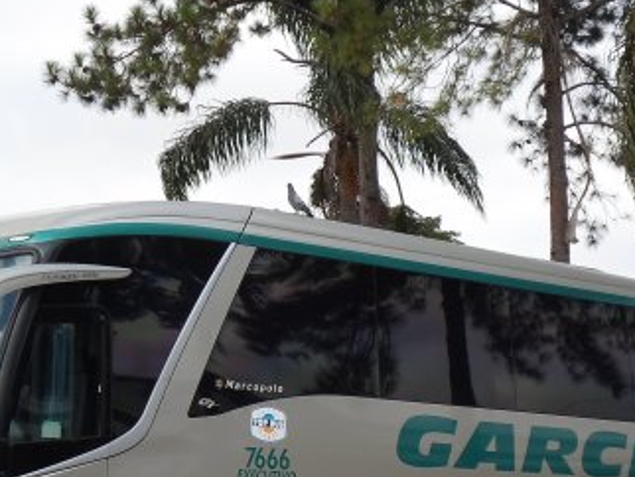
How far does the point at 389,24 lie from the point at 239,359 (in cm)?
1074

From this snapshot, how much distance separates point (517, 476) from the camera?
50.6ft

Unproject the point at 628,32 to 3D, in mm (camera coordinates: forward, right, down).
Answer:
(23274, 3759, -2492)

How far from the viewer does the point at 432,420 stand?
579 inches

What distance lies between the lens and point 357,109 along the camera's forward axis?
81.2 ft

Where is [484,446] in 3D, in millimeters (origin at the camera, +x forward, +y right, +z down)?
(15153, 1320, 1648)

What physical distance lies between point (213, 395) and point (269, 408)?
1.82 ft

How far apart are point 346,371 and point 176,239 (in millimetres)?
1850

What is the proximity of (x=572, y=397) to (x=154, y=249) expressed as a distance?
192 inches

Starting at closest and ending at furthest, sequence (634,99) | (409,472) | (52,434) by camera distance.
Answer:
(52,434)
(409,472)
(634,99)

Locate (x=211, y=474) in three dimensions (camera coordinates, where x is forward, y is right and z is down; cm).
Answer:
(1284, -71, 158)

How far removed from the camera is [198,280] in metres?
13.0

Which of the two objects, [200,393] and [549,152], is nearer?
[200,393]

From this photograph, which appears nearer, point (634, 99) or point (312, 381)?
point (312, 381)

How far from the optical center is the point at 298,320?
44.9 ft

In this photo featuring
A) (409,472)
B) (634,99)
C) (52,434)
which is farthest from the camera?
(634,99)

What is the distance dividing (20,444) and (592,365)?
6256 mm

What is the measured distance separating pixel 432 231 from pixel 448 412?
15750 mm

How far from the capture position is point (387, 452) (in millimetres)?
14222

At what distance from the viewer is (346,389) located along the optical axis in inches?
550

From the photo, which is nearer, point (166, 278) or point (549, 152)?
point (166, 278)

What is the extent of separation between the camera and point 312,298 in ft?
45.6

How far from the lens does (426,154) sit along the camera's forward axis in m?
27.0
